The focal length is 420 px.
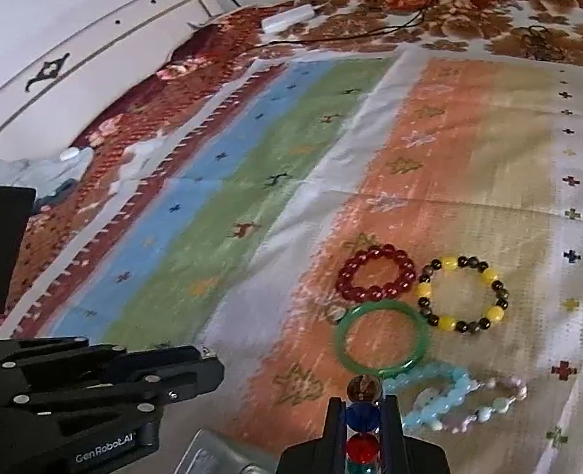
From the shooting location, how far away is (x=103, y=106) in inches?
39.05

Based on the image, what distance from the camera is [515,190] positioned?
1.274 feet

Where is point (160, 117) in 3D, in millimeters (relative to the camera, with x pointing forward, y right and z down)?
(821, -276, -251)

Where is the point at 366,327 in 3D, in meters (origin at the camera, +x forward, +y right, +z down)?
(0.327, 0.060, 0.072)

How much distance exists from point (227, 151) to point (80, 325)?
1.052 ft

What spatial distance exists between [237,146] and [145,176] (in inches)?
6.46

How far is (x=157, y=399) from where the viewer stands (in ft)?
0.522

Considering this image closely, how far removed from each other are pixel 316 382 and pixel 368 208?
20.1 centimetres

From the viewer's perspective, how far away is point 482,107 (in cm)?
52.7

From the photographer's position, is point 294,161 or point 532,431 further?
point 294,161

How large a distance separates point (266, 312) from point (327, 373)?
0.087 meters

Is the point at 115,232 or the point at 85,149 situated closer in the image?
the point at 115,232

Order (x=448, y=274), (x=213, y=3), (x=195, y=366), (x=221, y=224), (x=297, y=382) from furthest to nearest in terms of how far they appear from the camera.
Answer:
(x=213, y=3)
(x=221, y=224)
(x=448, y=274)
(x=297, y=382)
(x=195, y=366)

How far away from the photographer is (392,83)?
0.644m

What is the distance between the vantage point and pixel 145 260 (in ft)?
1.581

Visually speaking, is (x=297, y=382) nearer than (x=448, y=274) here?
Yes

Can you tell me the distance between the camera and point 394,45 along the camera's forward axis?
0.778 m

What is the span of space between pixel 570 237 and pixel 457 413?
20.5 cm

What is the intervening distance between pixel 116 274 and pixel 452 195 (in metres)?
0.394

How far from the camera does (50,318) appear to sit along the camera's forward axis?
1.496ft

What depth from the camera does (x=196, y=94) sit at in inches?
33.91

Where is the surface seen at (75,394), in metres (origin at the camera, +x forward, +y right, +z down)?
(0.142, -0.088, 0.056)

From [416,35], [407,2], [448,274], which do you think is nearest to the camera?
[448,274]
